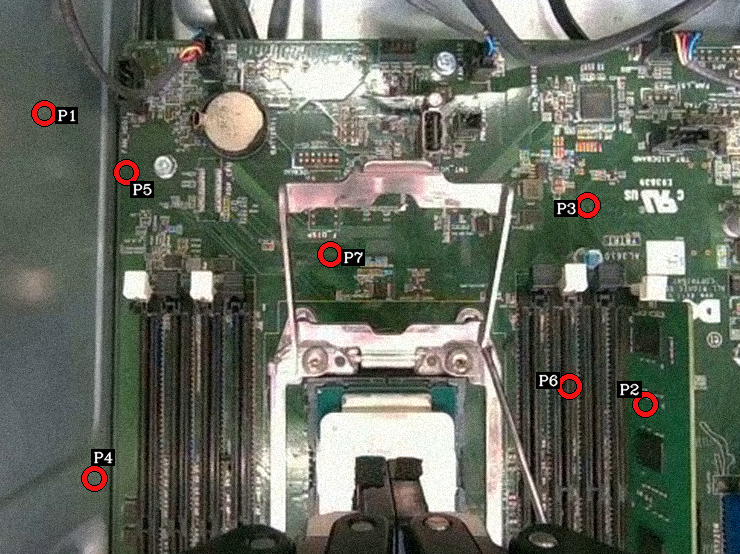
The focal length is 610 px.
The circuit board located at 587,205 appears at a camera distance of 20.4 centimeters.
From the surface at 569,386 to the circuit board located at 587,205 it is 6.0 centimeters.
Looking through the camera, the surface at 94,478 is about 19.0 centimeters away.
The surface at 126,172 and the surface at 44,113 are 4.4 centimeters apart.
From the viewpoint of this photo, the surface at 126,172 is 19.9 centimeters away.
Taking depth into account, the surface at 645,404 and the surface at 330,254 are 10.9 centimeters apart.
